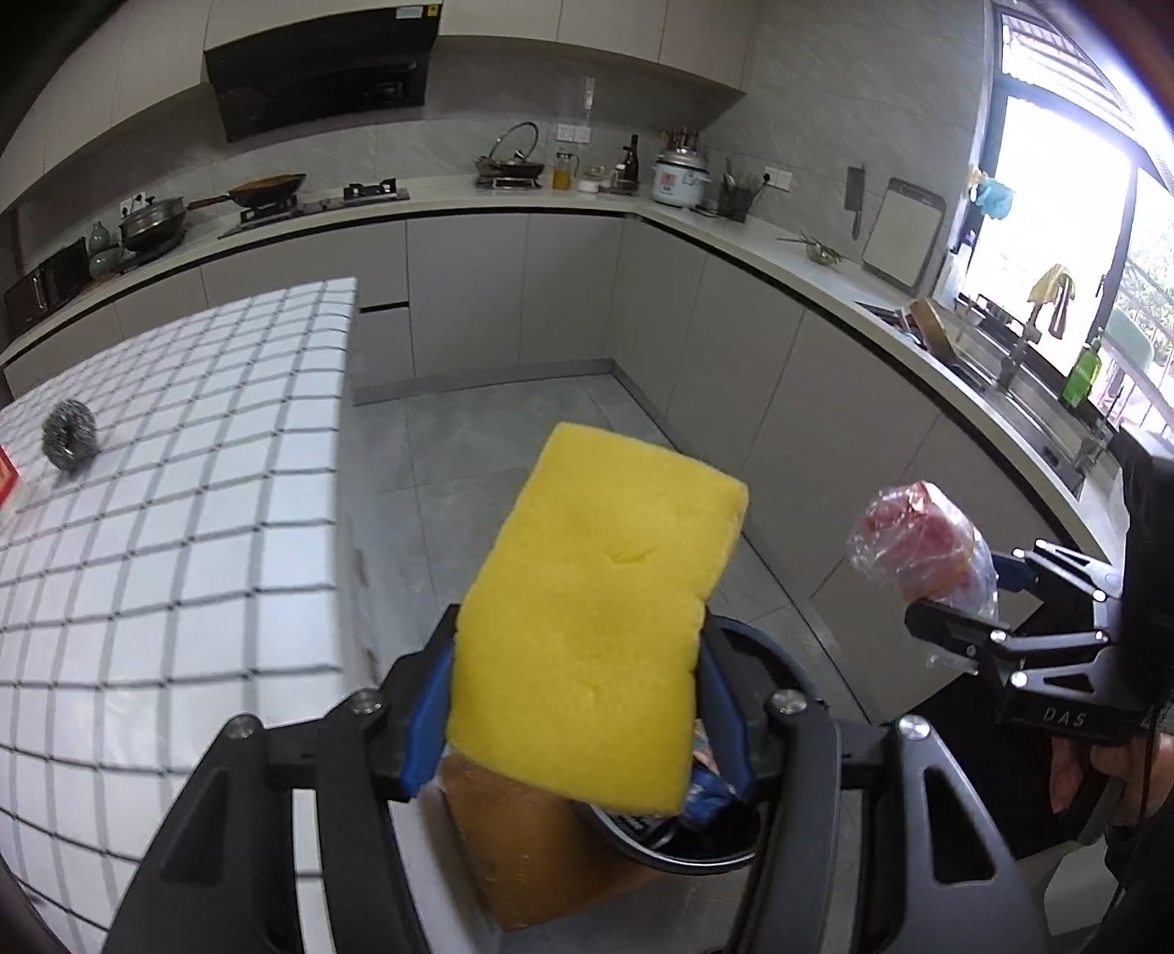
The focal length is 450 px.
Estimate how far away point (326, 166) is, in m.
1.299
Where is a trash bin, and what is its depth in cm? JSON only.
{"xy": [709, 836], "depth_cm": 35.3}
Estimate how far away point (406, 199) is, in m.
1.223
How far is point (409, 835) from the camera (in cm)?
24.7
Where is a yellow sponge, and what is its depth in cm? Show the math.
Position in the image: (595, 617)
Edge pixels: (468, 590), (698, 639)
Size in pixels = sqrt((698 - 468)**2 + (639 - 590)**2) = 235 px
True size ~ 6.0 cm
Depth = focal length * true size / size in pixels = 450 * 6.0 / 235 = 11.5 cm
